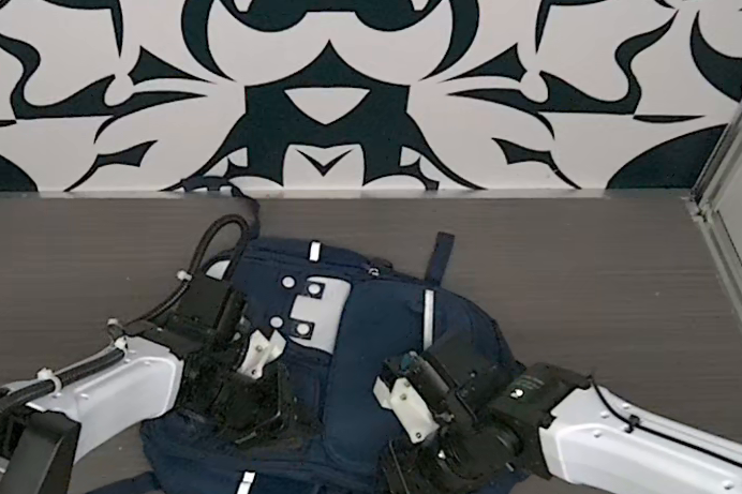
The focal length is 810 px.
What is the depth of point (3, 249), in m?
1.22
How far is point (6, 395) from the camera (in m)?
0.54
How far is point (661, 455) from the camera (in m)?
0.54
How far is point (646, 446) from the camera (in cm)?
55.3
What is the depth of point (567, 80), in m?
1.16
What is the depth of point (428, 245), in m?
1.19
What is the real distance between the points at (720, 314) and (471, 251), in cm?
34.8
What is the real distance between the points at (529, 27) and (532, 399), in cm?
63.7
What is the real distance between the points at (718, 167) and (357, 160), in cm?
54.3
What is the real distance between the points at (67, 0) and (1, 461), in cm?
69.1
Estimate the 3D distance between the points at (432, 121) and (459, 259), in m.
0.21
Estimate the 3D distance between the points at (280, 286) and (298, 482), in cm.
24.7
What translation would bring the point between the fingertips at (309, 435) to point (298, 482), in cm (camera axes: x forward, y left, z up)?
-1.3, 1.2, -5.0
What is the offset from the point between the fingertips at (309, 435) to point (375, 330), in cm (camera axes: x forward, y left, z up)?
6.6, -8.2, 11.4
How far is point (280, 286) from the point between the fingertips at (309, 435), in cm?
20.0
